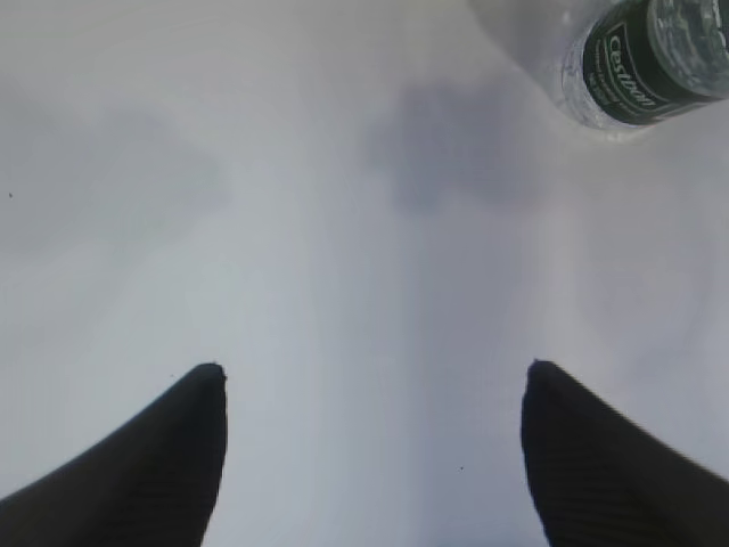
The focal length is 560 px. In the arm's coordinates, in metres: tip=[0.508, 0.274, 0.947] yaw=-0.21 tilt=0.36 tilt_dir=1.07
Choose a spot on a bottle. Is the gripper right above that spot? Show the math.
Bottle: at (649, 63)
Where the gripper would land: (336, 311)
Gap right in the image ~ 0.117 m
Gap up in the image ~ 0.104 m
Image right, in the arm's axes = (cos(yaw), sin(yaw)) = (cos(-0.21), sin(-0.21)) = (0.978, -0.208)
Image up, in the arm's axes = (-sin(yaw), cos(yaw)) = (0.208, 0.978)
Move = gap right * image right + gap up * image up = 0.117 * (0.978, -0.208) + 0.104 * (0.208, 0.978) = (0.136, 0.077) m
New position = tip + move = (0.508, 0.274) + (0.136, 0.077) = (0.644, 0.351) m
Length of the move = sqrt(0.136**2 + 0.077**2) = 0.156 m
Lined up (within 0.02 m)? 0.156 >= 0.02, so no
